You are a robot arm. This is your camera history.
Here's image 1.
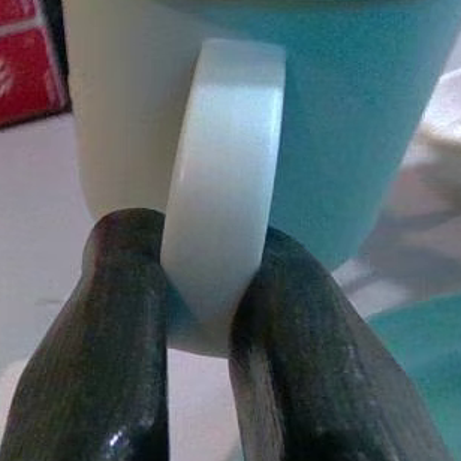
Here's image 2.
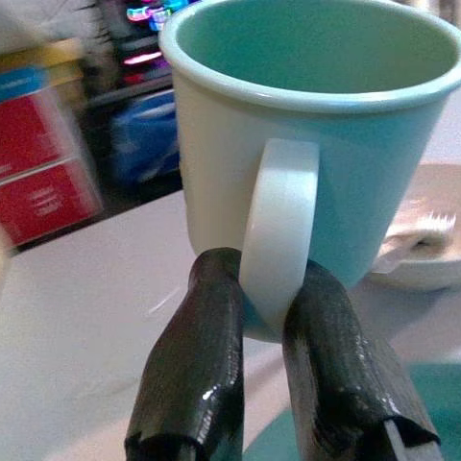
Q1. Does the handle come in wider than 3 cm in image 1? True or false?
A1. False.

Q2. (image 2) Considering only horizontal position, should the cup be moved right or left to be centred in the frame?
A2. Left.

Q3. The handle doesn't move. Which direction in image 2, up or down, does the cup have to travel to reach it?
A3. Down.

